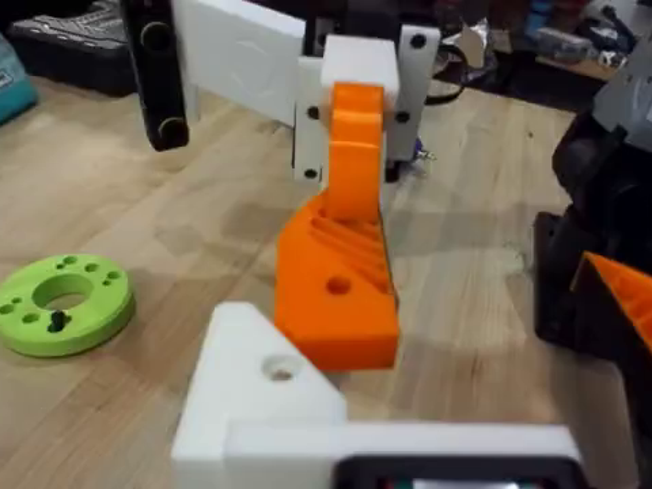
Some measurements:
### The spot at pixel (546, 386) vs the spot at pixel (554, 37), which is nearer the lens? Reply in plain English.
the spot at pixel (546, 386)

### What is the depth value of the spot at pixel (622, 317), in centimetres? Reply in plain English.
Its depth is about 14.1cm.

### What's the depth to the spot at pixel (303, 272), in centimetres? Reply in plain English.
15.0cm from the camera.

